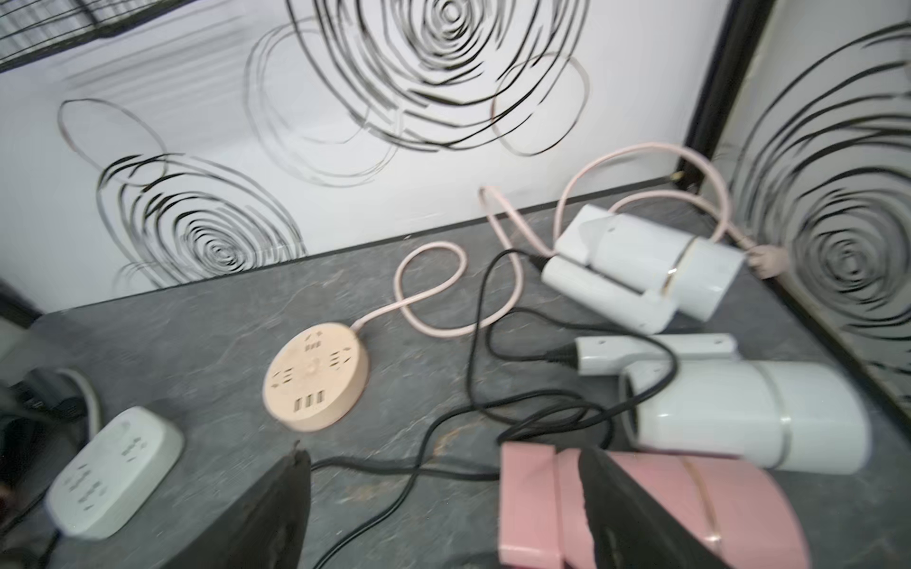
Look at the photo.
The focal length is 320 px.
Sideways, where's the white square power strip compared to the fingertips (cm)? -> 33.6 left
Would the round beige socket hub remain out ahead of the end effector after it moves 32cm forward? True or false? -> false
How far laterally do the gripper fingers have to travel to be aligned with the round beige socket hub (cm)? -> 14.0 left
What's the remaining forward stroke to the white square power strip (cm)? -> 12.8
